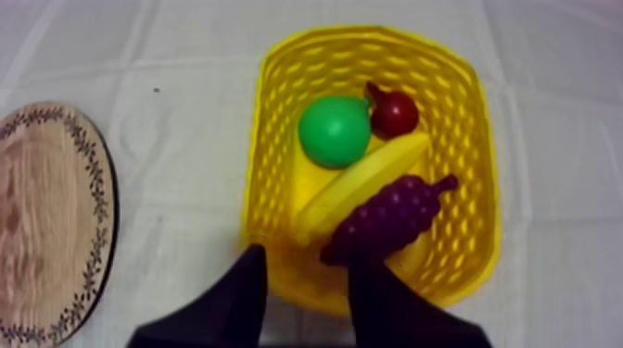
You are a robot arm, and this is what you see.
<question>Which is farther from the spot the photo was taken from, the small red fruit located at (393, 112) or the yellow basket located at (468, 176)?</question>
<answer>the small red fruit</answer>
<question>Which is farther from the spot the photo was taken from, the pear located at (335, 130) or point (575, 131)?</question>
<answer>point (575, 131)</answer>
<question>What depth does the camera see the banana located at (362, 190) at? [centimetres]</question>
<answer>31 cm</answer>
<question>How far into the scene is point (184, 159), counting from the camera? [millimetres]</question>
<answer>348 mm</answer>
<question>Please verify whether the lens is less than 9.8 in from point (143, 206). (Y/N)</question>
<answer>N</answer>
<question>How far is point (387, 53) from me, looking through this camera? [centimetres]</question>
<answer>30 cm</answer>
